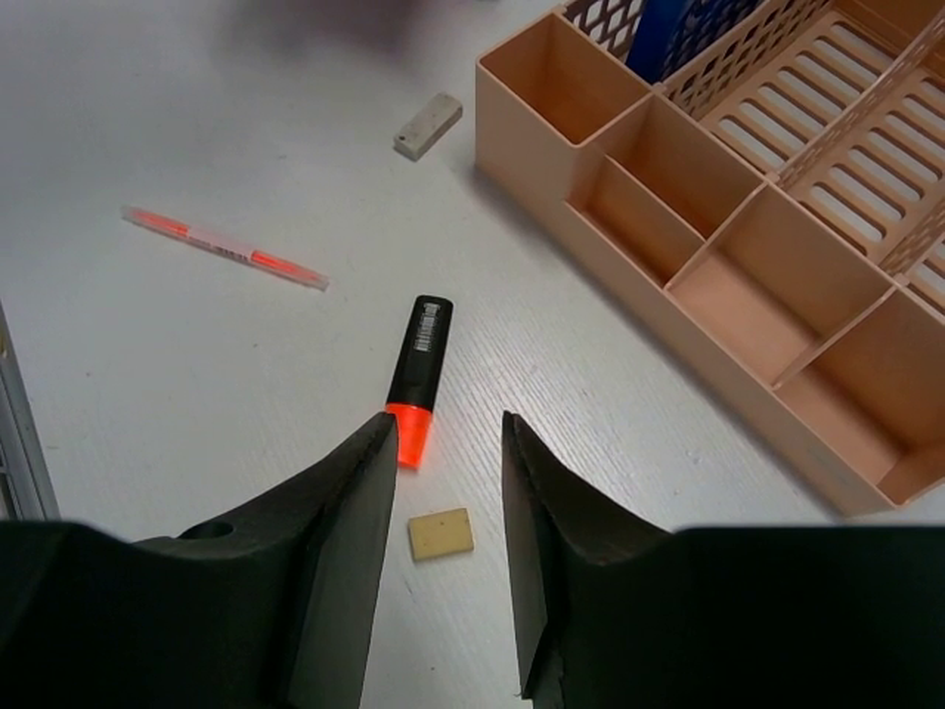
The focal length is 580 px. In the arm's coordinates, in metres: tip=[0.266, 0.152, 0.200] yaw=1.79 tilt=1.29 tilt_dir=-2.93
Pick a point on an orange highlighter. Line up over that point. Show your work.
Orange highlighter: at (415, 384)
Spot straight below the gripper: (452, 520)
Gap right in the image ~ -0.023 m
Gap up in the image ~ 0.075 m
Image right, in the arm's axes = (cos(yaw), sin(yaw)) = (cos(1.79), sin(1.79)) = (-0.217, 0.976)
Image up, in the arm's axes = (-sin(yaw), cos(yaw)) = (-0.976, -0.217)
Move = gap right * image right + gap up * image up = -0.023 * (-0.217, 0.976) + 0.075 * (-0.976, -0.217) = (-0.068, -0.039) m
Target = tip + move = (0.266, 0.152) + (-0.068, -0.039) = (0.198, 0.113) m
Length of the move = sqrt((-0.068)**2 + (-0.039)**2) = 0.078 m
Already lined up (within 0.02 m)? 0.078 >= 0.02, so no
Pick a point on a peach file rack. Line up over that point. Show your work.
Peach file rack: at (753, 198)
Spot straight below the gripper: (452, 520)
Gap right in the image ~ 0.154 m
Gap up in the image ~ 0.155 m
Image right, in the arm's axes = (cos(yaw), sin(yaw)) = (cos(1.79), sin(1.79)) = (-0.217, 0.976)
Image up, in the arm's axes = (-sin(yaw), cos(yaw)) = (-0.976, -0.217)
Move = gap right * image right + gap up * image up = 0.154 * (-0.217, 0.976) + 0.155 * (-0.976, -0.217) = (-0.185, 0.117) m
Target = tip + move = (0.266, 0.152) + (-0.185, 0.117) = (0.081, 0.269) m
Length of the move = sqrt((-0.185)**2 + 0.117**2) = 0.219 m
Already lined up (within 0.02 m)? 0.219 >= 0.02, so no
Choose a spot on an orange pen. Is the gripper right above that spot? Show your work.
Orange pen: at (225, 247)
Spot straight below the gripper: (452, 520)
Gap right in the image ~ -0.153 m
Gap up in the image ~ 0.171 m
Image right, in the arm's axes = (cos(yaw), sin(yaw)) = (cos(1.79), sin(1.79)) = (-0.217, 0.976)
Image up, in the arm's axes = (-sin(yaw), cos(yaw)) = (-0.976, -0.217)
Move = gap right * image right + gap up * image up = -0.153 * (-0.217, 0.976) + 0.171 * (-0.976, -0.217) = (-0.134, -0.186) m
Target = tip + move = (0.266, 0.152) + (-0.134, -0.186) = (0.132, -0.034) m
Length of the move = sqrt((-0.134)**2 + (-0.186)**2) = 0.229 m
Lined up (within 0.02 m)? 0.229 >= 0.02, so no
